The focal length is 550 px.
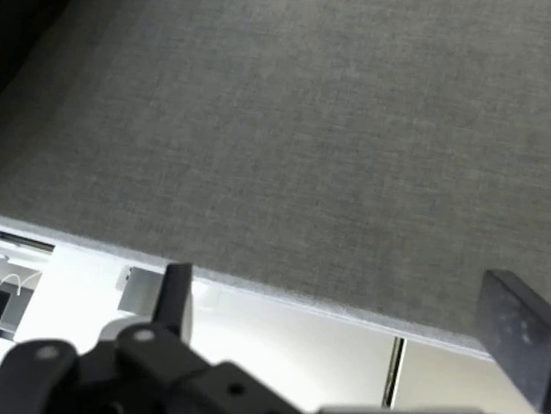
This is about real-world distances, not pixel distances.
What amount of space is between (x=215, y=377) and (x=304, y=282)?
37.4 centimetres

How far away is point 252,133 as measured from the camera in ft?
1.706

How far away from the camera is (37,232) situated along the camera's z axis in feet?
1.654

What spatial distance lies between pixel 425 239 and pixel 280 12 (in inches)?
10.80

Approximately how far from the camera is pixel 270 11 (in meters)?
0.571

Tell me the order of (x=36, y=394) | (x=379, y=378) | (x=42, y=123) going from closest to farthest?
1. (x=36, y=394)
2. (x=42, y=123)
3. (x=379, y=378)

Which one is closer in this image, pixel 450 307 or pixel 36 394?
pixel 36 394

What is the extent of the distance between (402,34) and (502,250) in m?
0.228

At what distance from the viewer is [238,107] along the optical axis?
53.2 centimetres

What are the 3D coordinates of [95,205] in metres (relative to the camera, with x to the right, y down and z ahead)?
(-0.168, -0.002, 0.504)

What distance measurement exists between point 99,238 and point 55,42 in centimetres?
23.4

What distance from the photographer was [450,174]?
0.490 m

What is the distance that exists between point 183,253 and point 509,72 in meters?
0.337

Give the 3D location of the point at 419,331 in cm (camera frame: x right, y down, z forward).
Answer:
(11.4, 9.9, 44.6)

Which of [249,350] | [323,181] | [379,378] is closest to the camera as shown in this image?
[323,181]

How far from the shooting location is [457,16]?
0.550 metres

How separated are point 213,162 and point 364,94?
154 millimetres

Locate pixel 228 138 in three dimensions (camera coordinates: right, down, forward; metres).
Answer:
(-0.045, -0.064, 0.520)

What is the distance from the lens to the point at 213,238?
48.4 centimetres

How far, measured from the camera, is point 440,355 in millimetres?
694

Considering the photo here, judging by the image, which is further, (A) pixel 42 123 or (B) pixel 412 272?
(A) pixel 42 123

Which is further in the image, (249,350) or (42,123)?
(249,350)

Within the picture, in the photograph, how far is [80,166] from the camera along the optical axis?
1.708 ft
